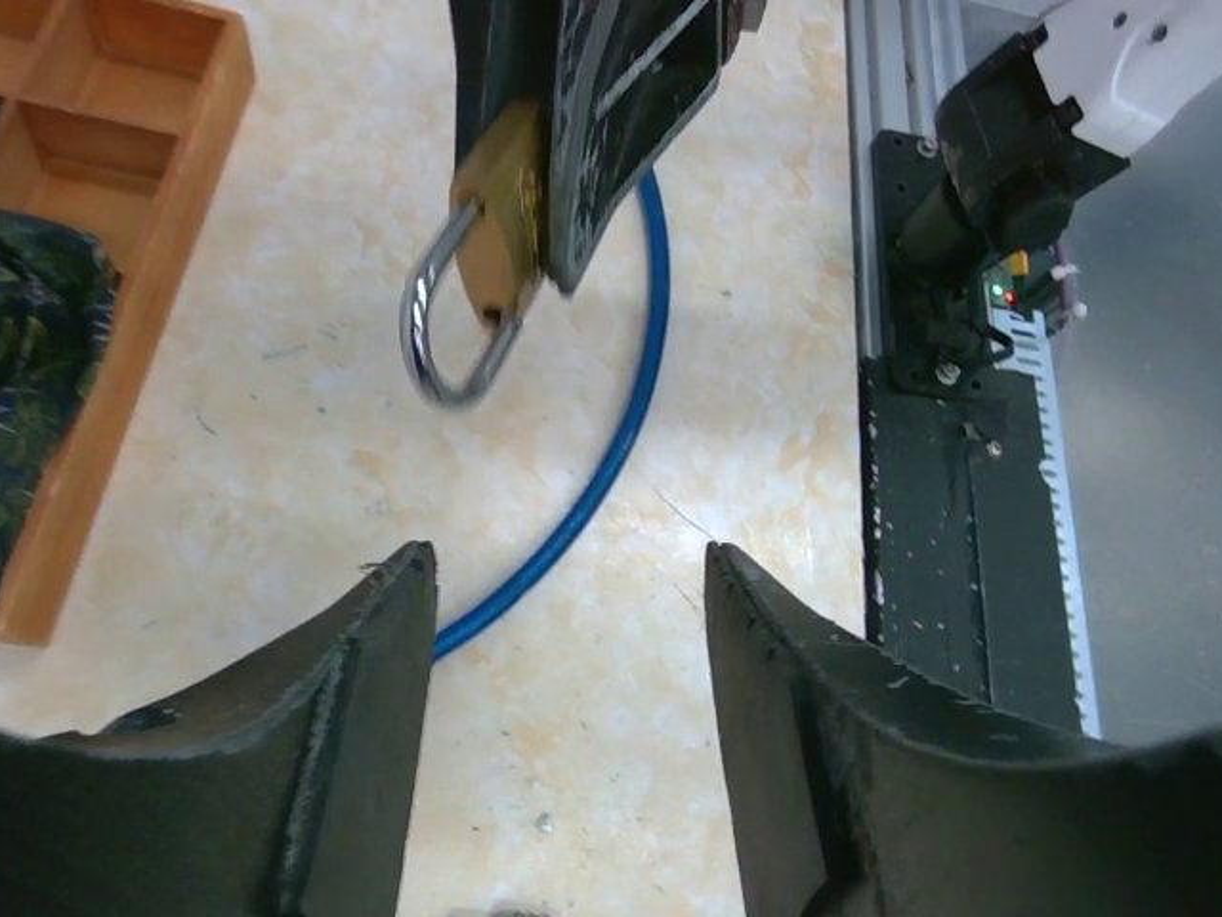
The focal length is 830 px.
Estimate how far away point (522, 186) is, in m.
0.159
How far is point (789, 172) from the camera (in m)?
0.550
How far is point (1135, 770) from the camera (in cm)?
3.9
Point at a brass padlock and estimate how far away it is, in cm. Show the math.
Location: (499, 182)
Edges: (495, 327), (500, 115)
Apparent size = √((500 − 495)² + (327 − 115)²) = 212 px
Physical size ≈ 4.1 cm
Depth = focal length × physical size ÷ apparent size = 830 × 4.1 ÷ 212 = 16.1 cm
